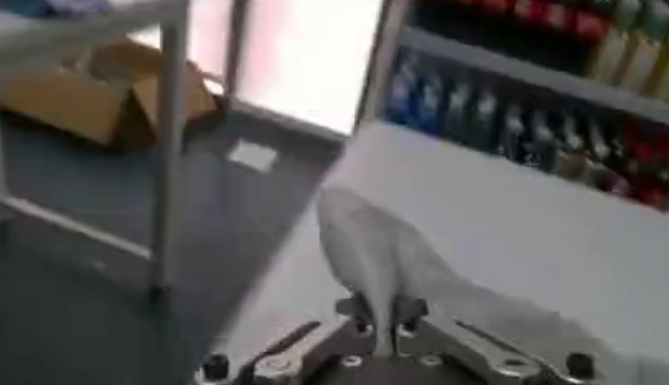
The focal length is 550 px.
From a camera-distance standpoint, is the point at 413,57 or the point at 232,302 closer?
the point at 232,302

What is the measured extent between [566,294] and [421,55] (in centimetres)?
123.2

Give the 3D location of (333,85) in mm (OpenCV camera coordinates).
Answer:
(-1, -404, 2066)

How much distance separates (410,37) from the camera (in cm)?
127.9

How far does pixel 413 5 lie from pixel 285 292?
110.1cm

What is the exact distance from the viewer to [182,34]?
1.036m

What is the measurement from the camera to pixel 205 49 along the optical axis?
216.6 cm

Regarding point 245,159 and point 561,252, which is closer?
point 561,252

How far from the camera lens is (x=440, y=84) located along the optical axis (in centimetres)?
144.9

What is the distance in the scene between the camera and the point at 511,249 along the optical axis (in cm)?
45.4

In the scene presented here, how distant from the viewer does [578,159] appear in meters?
1.293

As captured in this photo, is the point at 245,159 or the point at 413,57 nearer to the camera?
the point at 413,57

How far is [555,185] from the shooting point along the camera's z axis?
573 millimetres

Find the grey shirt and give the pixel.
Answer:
(388,260)

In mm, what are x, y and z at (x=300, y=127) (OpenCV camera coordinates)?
(-133, -259, 2176)

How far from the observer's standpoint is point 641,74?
1.191m

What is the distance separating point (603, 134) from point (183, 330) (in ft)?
3.681

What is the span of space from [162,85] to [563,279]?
88.0 cm
